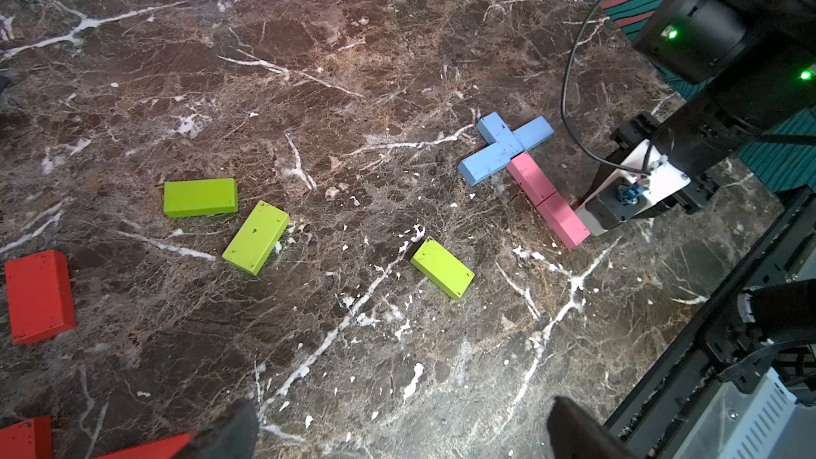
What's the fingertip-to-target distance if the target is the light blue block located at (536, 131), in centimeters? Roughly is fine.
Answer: 40 cm.
